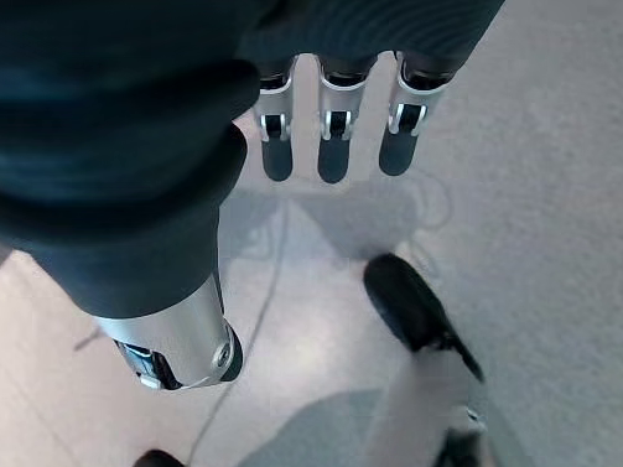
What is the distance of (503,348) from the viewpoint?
0.504 metres

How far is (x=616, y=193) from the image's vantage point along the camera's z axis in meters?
0.496

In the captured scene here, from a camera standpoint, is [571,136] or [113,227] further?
[571,136]

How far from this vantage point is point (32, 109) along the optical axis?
0.187 feet

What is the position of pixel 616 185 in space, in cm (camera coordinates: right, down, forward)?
(36.7, -5.7, 49.7)

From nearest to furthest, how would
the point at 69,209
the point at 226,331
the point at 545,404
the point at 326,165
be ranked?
the point at 69,209 → the point at 226,331 → the point at 326,165 → the point at 545,404

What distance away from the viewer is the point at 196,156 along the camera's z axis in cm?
7.9

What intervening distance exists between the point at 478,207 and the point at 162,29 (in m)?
0.521

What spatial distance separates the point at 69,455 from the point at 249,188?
518mm

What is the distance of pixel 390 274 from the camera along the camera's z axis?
51.1cm

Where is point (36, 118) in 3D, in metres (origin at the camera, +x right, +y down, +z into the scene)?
(-0.041, -0.017, 0.058)

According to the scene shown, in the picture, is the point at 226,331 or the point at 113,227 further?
the point at 226,331

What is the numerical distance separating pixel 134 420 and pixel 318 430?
288 mm

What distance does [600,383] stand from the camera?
482 mm

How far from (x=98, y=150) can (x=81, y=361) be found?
0.669 metres

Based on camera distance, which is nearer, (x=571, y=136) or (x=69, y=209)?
(x=69, y=209)

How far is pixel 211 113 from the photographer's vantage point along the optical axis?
7.1cm

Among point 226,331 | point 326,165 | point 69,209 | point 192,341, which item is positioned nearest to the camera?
point 69,209

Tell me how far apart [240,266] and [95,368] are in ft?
0.956

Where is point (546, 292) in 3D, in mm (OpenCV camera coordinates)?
(293, 75, 501)

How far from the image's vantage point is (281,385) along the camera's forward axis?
21.43 inches

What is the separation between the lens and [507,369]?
1.643 feet
